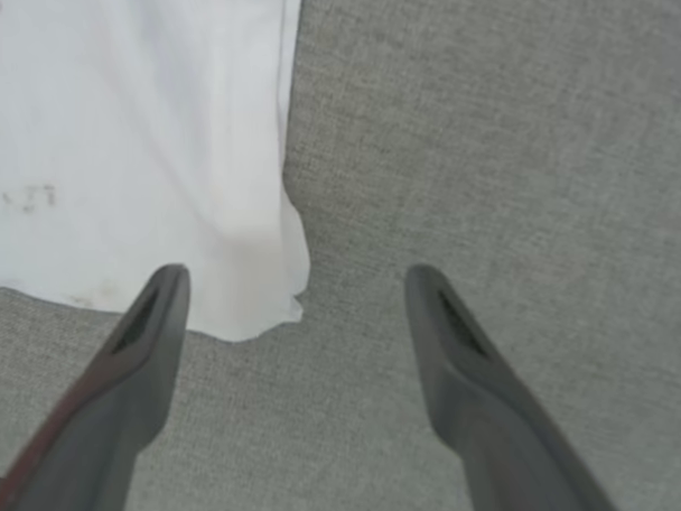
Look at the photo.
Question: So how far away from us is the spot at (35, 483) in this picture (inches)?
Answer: 2.4 inches.

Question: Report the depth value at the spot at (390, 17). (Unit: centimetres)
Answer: 14.2 centimetres.

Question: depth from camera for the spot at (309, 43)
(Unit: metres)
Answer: 0.141 metres.

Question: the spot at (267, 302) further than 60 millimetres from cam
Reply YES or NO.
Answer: YES.

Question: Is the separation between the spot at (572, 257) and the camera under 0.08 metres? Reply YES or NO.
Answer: NO.

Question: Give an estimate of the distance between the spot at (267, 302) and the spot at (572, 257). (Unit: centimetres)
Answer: 8.7 centimetres.

